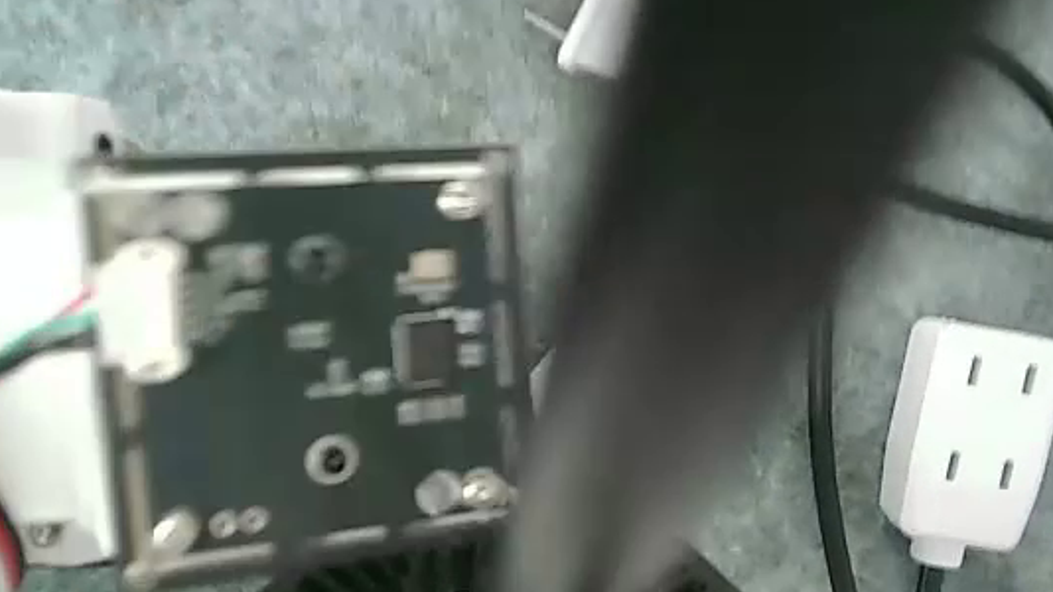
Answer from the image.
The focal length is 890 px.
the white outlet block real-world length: 0.056m.
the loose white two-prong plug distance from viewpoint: 0.201m.
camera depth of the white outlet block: 0.196m.
